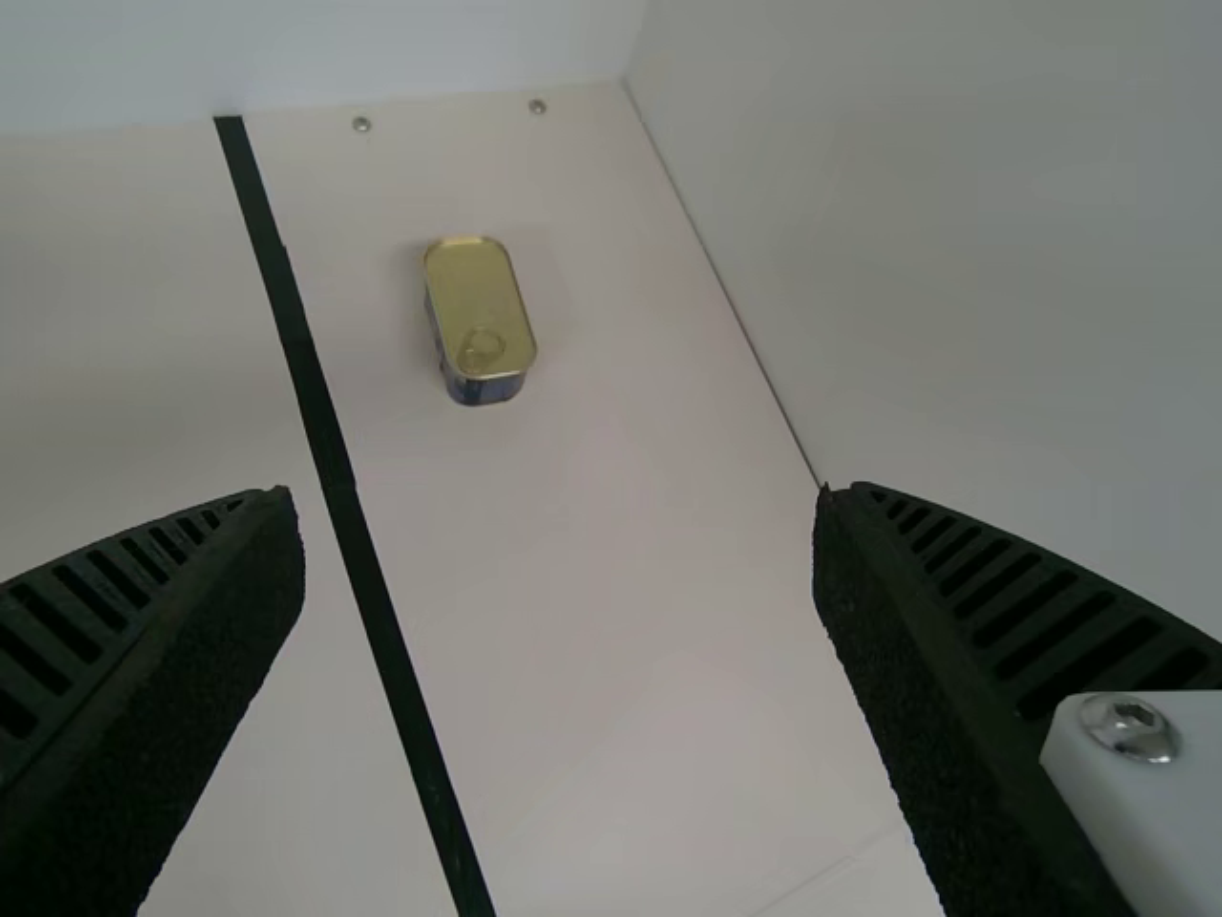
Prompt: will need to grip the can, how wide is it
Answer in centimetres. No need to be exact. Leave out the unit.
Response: 6

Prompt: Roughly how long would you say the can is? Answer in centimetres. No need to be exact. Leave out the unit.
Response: 11

